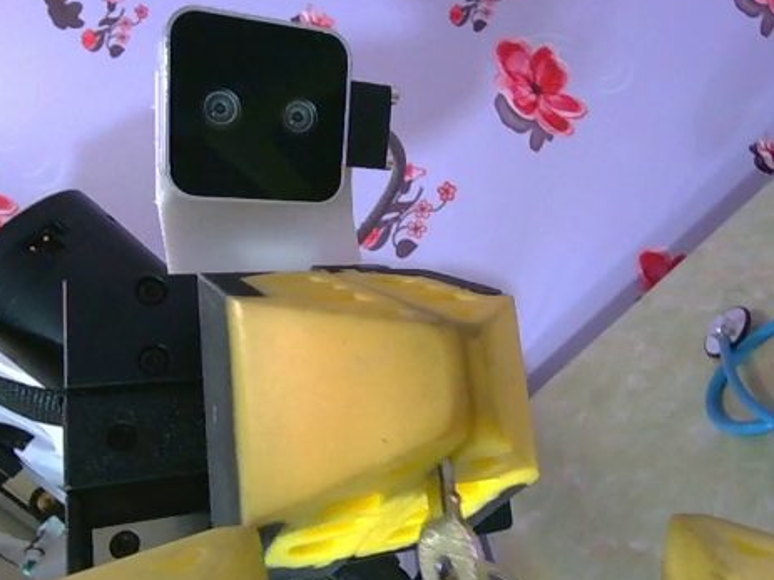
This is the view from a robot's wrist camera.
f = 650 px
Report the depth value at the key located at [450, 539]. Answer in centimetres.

Approximately 8.8 centimetres.

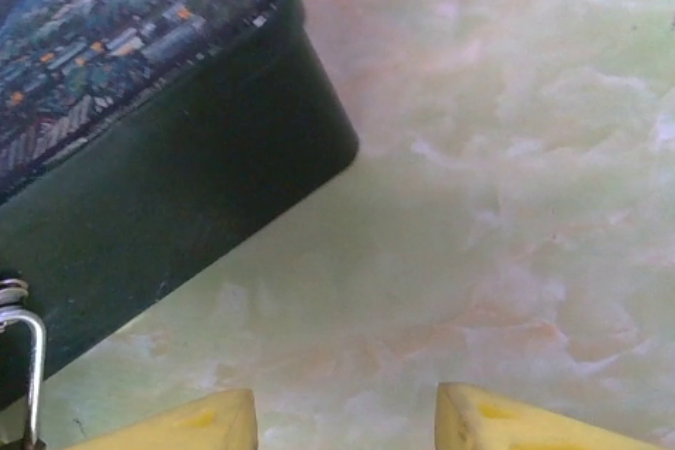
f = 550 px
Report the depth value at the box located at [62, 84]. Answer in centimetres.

Approximately 14.1 centimetres.

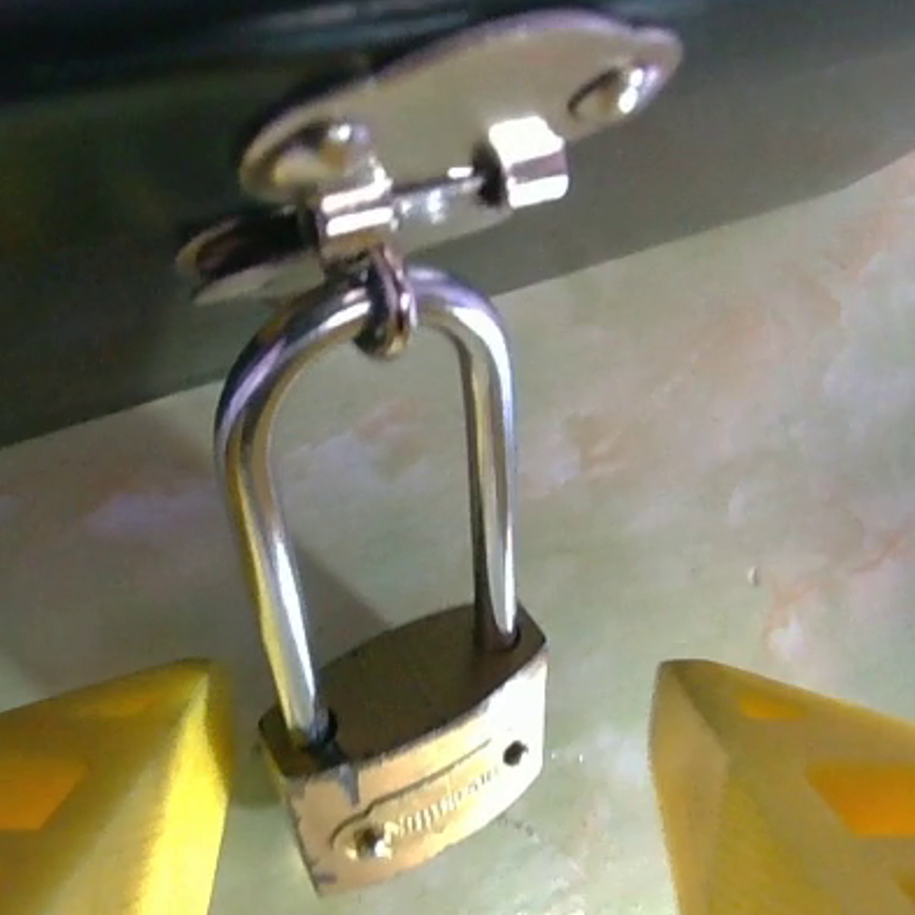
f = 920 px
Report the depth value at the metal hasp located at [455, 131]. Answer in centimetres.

Approximately 4.4 centimetres.

